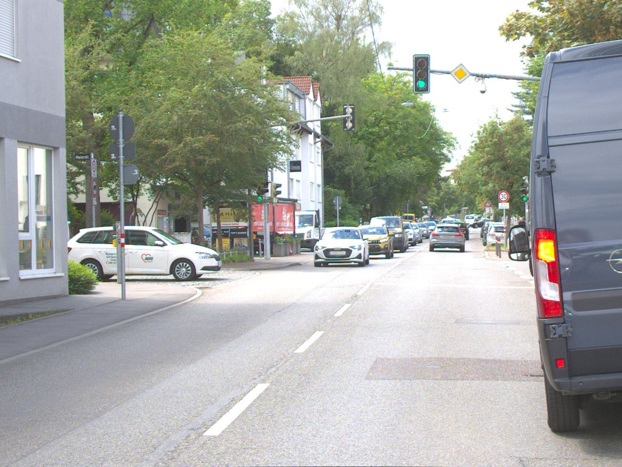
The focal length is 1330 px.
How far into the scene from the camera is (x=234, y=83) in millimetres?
45098

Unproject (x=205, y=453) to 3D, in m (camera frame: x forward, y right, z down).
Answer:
(9.04, -0.71, 1.48)

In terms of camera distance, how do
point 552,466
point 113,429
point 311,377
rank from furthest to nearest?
point 311,377 → point 113,429 → point 552,466

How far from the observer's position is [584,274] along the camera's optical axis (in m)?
8.77

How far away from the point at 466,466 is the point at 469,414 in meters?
2.28

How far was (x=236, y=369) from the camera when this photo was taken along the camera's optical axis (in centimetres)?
1438

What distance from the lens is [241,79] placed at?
147 ft

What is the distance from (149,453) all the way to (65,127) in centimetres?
1922

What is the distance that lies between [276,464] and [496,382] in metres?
4.95

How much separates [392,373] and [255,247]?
37340 millimetres

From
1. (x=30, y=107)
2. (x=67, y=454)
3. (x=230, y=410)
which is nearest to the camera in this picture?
(x=67, y=454)

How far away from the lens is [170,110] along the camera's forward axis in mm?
42874

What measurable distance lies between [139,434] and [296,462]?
5.80 ft

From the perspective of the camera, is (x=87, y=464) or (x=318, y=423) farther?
(x=318, y=423)

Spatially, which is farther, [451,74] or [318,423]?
[451,74]

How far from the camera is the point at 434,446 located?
9.28 m

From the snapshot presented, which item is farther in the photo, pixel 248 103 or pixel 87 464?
pixel 248 103

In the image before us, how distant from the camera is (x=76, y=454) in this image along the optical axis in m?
9.33

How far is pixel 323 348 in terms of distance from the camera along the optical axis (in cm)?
1662

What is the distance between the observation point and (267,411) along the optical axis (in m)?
11.2

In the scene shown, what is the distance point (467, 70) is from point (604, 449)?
27.2 m

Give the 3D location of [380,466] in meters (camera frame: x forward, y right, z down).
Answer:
(8.62, 0.45, 1.49)

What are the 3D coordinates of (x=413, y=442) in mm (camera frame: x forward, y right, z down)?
(9532, 736, 1483)
